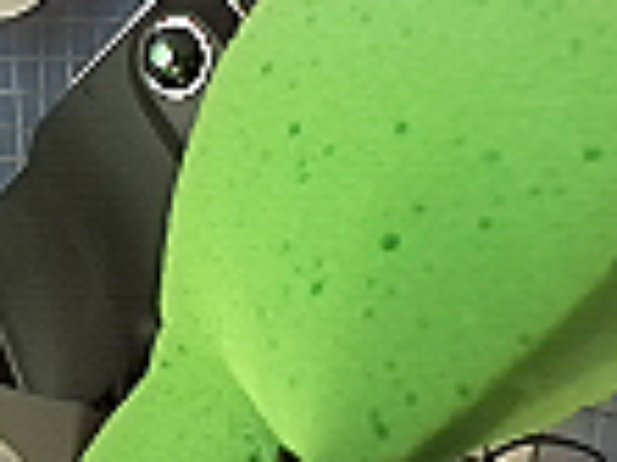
The surface at (80, 19) or the surface at (147, 281): which one is farther away from the camera?
the surface at (80, 19)
The surface at (91, 308) or the surface at (147, 203): which one is farther away from the camera?
the surface at (91, 308)
The surface at (558, 442) or the surface at (36, 331): which one is farther away from the camera?
the surface at (558, 442)
what depth is the surface at (13, 281) at
Report lengths in cm.
around 46.1 cm
I'd like to know the distance between the surface at (558, 442) and the surface at (13, 281). Report lengths in cm.
around 64.4 cm
Estimate the real-world distance between the surface at (147, 281) and the surface at (36, 331). Report lengths in cm.
around 17.6 cm
